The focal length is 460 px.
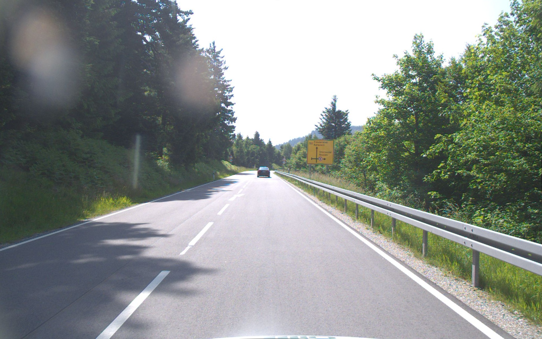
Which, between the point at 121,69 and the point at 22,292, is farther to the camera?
the point at 121,69

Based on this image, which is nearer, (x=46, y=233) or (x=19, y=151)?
(x=46, y=233)

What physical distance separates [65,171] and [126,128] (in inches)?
699

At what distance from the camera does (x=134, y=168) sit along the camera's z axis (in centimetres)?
2925

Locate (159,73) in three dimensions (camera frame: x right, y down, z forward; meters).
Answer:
(-10.43, -7.91, 40.80)

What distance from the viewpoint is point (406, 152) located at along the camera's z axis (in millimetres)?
29243

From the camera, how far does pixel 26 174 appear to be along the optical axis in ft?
52.7

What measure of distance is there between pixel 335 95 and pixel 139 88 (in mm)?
42714

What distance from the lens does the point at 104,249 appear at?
27.8 feet

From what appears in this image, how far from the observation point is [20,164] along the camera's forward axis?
17040 millimetres

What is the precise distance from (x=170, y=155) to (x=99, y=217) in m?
32.5

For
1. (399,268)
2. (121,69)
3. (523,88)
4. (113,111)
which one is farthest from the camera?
(121,69)

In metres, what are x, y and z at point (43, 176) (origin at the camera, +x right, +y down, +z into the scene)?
(-8.94, 0.35, 17.58)

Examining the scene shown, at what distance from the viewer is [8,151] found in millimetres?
16525

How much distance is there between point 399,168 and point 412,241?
21005 millimetres

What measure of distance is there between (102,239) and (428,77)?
21.3m

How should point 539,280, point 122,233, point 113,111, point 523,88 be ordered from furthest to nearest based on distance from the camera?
1. point 113,111
2. point 523,88
3. point 122,233
4. point 539,280

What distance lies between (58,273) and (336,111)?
67987 millimetres

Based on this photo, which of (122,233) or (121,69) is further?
(121,69)

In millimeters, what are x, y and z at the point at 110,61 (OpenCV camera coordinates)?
(-12859, -7777, 35463)

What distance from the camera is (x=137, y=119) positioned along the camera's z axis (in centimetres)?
3497

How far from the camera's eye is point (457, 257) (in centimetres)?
704

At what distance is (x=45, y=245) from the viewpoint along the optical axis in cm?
908
